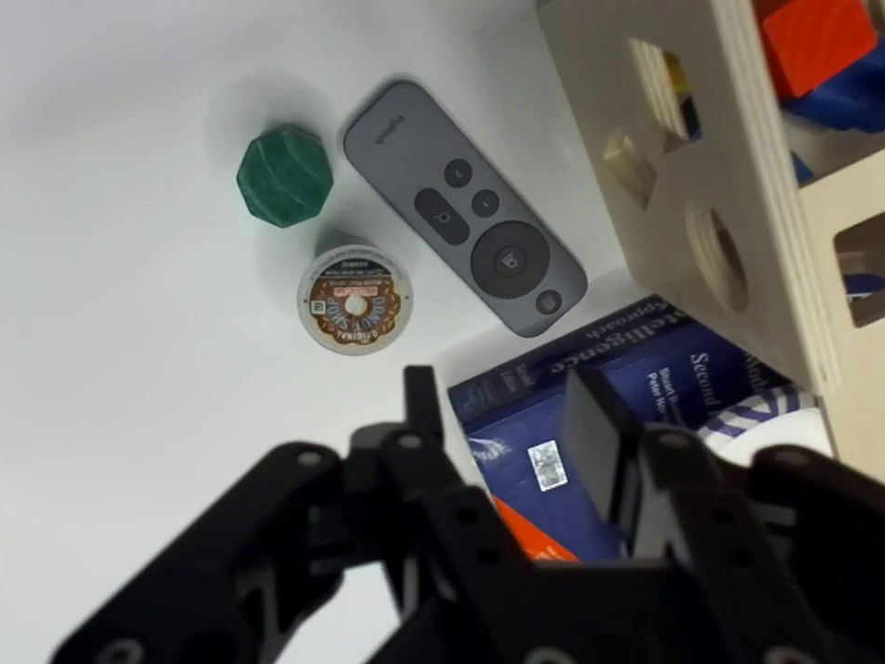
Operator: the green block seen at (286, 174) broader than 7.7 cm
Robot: No.
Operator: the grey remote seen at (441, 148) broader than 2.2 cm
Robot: Yes.
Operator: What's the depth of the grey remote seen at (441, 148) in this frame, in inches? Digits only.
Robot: 12.3
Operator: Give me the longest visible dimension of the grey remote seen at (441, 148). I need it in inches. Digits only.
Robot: 5.6
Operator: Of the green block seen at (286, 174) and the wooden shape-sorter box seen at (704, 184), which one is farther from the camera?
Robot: green block
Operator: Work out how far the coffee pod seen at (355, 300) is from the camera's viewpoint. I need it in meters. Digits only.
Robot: 0.291
